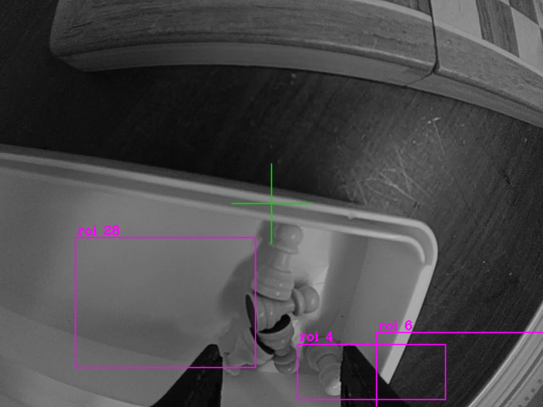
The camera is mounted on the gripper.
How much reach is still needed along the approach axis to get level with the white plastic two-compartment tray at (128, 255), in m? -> 0.02 m
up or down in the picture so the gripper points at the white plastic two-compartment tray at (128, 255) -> up
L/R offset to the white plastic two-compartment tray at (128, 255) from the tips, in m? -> 0.06 m left
